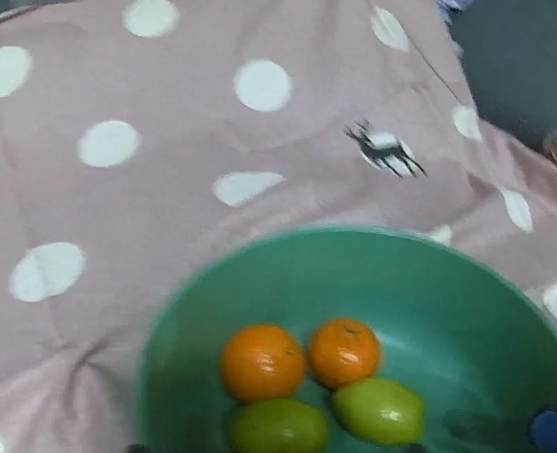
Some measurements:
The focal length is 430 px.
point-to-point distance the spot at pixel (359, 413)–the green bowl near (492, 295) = 10.1 cm
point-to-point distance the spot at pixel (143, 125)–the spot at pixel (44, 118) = 12.3 cm
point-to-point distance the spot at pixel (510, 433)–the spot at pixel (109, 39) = 58.2 cm
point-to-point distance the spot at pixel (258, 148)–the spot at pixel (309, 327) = 28.5 cm
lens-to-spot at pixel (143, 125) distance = 48.8 cm
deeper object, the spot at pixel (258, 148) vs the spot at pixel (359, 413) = The spot at pixel (258, 148)
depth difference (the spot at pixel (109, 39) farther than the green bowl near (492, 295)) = 27.1 cm
